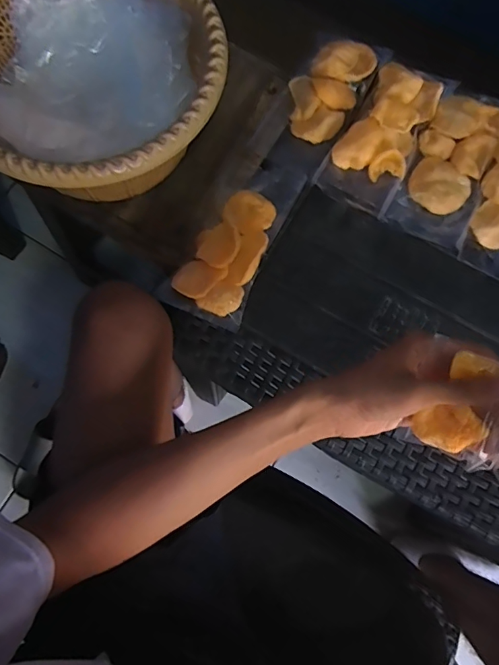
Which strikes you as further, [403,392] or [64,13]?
[64,13]

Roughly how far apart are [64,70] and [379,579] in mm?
638

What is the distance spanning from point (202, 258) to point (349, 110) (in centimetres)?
25.0

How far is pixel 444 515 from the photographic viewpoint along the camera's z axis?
46.4 cm

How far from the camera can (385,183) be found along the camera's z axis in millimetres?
550

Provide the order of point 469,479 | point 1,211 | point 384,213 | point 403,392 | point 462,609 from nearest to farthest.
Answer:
point 403,392 → point 469,479 → point 384,213 → point 462,609 → point 1,211

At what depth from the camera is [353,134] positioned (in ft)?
1.756

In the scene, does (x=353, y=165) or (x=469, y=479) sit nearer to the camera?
(x=469, y=479)

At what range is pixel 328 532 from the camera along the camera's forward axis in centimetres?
52.8

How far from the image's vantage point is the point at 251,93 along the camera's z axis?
0.566 m

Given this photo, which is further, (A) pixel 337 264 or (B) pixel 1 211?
(B) pixel 1 211

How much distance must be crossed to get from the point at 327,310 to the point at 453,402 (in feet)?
0.692

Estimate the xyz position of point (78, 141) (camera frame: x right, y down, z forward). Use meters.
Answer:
(-0.160, -0.178, 0.434)

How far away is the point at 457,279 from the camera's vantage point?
0.518 meters

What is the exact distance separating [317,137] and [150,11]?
217 millimetres

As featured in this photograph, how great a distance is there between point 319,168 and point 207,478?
0.369 m

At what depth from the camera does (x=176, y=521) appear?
1.217ft

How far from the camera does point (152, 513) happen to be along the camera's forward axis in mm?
354

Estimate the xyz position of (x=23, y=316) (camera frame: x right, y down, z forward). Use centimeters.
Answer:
(-45.9, -3.1, 92.2)

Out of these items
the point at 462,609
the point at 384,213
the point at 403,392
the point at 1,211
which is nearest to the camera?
the point at 403,392

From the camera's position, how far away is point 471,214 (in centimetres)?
52.8

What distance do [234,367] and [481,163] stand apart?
360mm

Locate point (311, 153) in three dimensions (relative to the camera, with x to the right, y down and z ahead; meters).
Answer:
(0.071, -0.207, 0.550)
